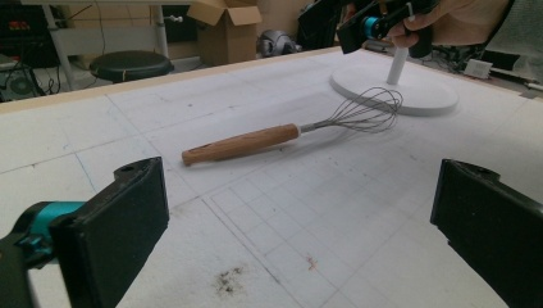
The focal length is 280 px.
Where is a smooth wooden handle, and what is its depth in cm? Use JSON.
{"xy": [240, 144], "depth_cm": 27.5}
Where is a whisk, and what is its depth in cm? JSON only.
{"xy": [366, 112], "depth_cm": 40.2}
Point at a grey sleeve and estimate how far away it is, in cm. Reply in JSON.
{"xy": [518, 40], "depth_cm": 24.8}
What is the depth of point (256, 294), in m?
0.167
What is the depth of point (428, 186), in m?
0.268
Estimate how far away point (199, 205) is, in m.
0.224
